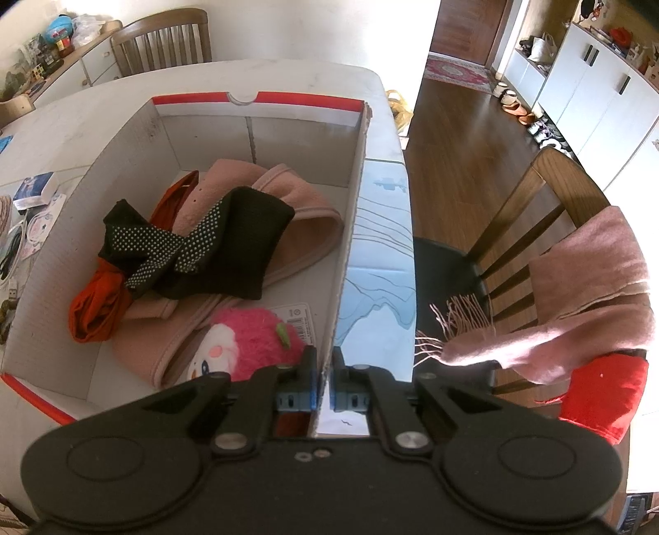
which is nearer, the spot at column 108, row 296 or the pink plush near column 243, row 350 pink plush near column 243, row 350
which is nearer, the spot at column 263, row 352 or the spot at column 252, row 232 spot at column 263, row 352
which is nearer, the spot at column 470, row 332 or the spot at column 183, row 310 spot at column 183, row 310
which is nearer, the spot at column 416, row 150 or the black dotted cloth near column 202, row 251 black dotted cloth near column 202, row 251
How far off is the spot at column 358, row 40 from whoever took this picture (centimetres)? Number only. 92.5
